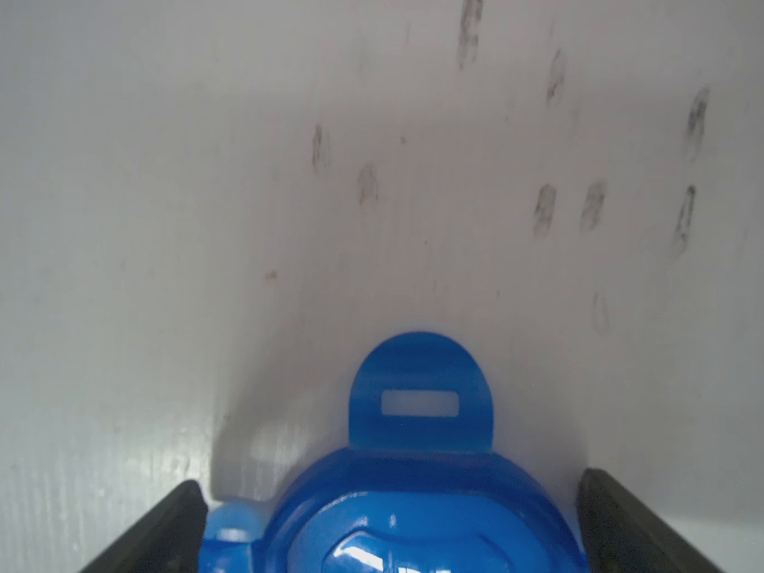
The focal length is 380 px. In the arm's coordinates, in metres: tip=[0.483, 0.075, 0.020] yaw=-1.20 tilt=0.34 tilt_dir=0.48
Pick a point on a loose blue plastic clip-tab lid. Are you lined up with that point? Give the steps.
Loose blue plastic clip-tab lid: at (415, 505)
Where the gripper would land: (370, 500)
Offset right in the image ≈ 0.010 m
Offset up in the image ≈ 0.007 m
Image right, in the arm's axes = (cos(yaw), sin(yaw)) = (cos(-1.20), sin(-1.20)) = (0.362, -0.932)
Image up, in the arm's axes = (-sin(yaw), cos(yaw)) = (0.932, 0.362)
Move = offset right × image right + offset up × image up = 0.010 × (0.362, -0.932) + 0.007 × (0.932, 0.362) = (0.010, -0.007) m
Goal = tip + move = (0.483, 0.075) + (0.010, -0.007) = (0.493, 0.068) m
Length of the move = √(0.010² + (-0.007)²) = 0.012 m
Lined up (within 0.02 m)? 0.012 < 0.02, so yes
